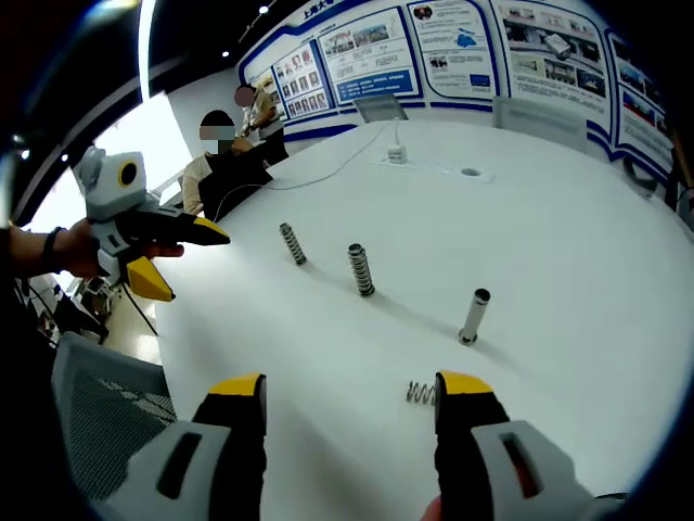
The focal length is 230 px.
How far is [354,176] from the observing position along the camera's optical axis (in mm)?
472

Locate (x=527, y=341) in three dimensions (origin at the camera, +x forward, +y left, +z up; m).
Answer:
(0.146, -0.152, -0.063)

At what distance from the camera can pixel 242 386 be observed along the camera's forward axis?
8.5 centimetres

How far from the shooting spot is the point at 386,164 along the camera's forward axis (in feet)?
1.586

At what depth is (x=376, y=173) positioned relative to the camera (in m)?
0.460

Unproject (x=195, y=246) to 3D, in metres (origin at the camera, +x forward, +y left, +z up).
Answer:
(0.442, 0.364, 0.050)

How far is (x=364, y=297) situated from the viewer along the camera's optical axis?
22.8cm

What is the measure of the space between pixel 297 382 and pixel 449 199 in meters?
0.326

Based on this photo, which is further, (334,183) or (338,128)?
(338,128)

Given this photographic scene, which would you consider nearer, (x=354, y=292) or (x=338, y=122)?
(x=354, y=292)

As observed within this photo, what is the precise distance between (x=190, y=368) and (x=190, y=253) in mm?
322

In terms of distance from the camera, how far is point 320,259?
0.288 m

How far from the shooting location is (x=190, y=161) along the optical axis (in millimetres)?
3030

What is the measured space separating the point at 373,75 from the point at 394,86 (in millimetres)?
273

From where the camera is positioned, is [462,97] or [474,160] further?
[462,97]

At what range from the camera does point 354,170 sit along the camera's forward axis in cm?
49.9

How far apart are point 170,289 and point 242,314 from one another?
0.126 m
